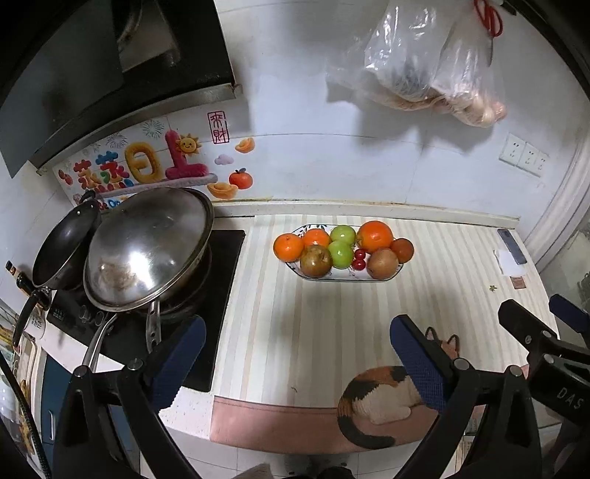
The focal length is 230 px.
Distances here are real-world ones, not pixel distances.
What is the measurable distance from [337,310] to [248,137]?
0.423 meters

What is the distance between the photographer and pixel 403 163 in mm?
484

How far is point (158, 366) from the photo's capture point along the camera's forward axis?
0.221 ft

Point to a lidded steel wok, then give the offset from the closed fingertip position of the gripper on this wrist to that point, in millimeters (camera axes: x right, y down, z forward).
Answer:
(148, 251), offset (-251, -33, 194)

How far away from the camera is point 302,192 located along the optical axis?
580 mm

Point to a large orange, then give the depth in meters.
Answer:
(375,236), 0.472 meters

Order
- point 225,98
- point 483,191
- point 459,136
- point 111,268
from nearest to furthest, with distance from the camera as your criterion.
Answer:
point 111,268 < point 225,98 < point 459,136 < point 483,191

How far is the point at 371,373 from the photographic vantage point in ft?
1.168

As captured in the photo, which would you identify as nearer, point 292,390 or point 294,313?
point 292,390

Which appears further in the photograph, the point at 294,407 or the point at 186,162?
the point at 186,162

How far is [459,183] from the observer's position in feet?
1.634

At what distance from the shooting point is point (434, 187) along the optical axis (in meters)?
0.525

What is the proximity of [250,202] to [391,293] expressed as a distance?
42.6 cm

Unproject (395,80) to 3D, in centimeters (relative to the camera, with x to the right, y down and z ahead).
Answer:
(14.2, -24.4, 23.4)

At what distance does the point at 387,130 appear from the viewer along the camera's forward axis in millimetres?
422

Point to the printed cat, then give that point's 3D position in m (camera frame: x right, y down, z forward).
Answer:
(376,398), at (0.144, 0.266, 0.323)

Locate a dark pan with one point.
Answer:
(66, 254)

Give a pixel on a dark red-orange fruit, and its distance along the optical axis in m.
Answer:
[403,250], 0.444 m

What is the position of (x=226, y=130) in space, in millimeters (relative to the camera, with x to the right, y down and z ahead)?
(-157, -271, 443)

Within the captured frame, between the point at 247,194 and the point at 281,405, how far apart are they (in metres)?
0.509

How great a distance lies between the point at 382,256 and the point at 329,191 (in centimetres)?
23.5

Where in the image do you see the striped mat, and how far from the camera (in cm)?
(295, 324), 42.7 cm

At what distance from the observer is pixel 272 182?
1.836ft
